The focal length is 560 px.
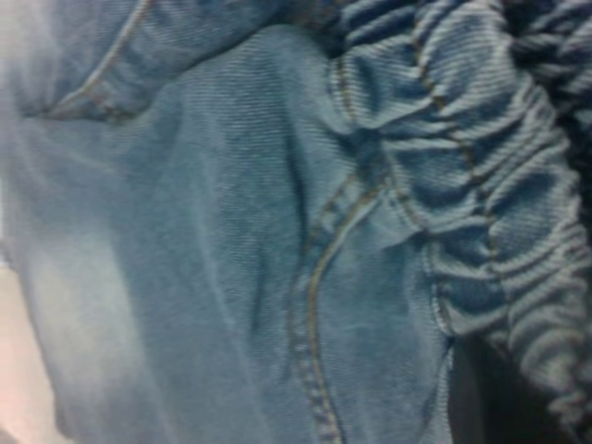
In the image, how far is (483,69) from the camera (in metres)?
0.12

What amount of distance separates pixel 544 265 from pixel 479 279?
0.050ft

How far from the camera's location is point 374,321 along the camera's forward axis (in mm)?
165

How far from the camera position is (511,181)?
0.12 meters

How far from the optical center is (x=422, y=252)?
0.478 ft

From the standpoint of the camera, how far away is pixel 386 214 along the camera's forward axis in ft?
0.49

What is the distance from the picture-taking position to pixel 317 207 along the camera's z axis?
16.8cm

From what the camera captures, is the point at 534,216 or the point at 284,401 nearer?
the point at 534,216

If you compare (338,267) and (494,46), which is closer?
(494,46)

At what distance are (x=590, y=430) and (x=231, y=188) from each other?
0.13 metres

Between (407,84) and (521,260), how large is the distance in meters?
0.05

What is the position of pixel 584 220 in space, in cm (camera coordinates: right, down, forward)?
(6.0, -0.1, 11.6)

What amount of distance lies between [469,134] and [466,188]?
0.01m

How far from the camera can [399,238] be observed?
15.0 cm

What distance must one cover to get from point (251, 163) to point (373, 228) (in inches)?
1.94

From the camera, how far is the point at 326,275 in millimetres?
172

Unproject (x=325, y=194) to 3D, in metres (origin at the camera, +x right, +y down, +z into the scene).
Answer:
(0.010, -0.009, 0.164)

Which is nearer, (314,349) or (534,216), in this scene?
(534,216)

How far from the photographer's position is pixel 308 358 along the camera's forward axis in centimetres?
18.6

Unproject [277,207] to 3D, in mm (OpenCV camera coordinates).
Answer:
(-5, -6, 180)

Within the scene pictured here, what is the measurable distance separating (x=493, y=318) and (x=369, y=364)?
0.165 ft
